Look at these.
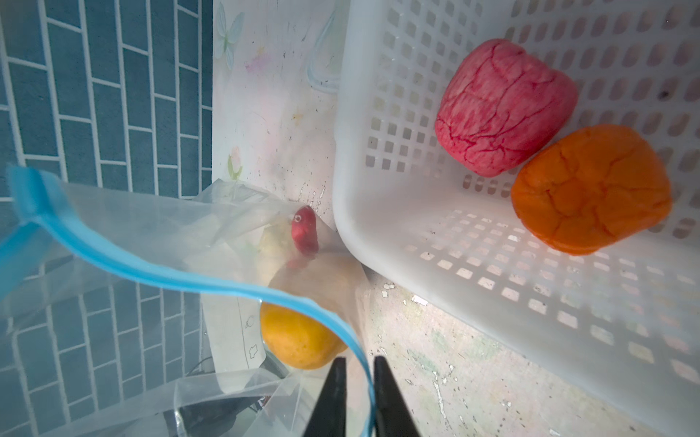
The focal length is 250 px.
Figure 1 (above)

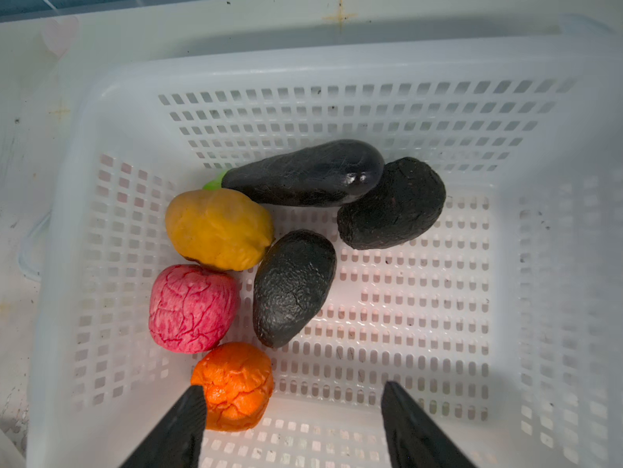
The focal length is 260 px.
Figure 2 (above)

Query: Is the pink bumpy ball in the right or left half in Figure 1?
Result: right
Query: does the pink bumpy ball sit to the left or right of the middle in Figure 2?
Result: left
